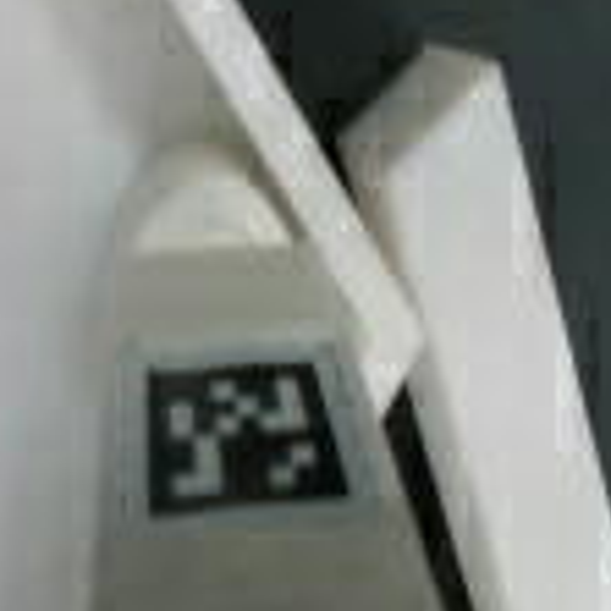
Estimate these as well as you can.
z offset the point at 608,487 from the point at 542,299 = 4.4 cm
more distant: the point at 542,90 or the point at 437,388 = The point at 542,90
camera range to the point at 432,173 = 14.2 cm
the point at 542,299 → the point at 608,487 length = 5.6 cm
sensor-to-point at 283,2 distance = 16.4 cm
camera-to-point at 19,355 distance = 15.8 cm
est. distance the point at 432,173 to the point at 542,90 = 4.6 cm
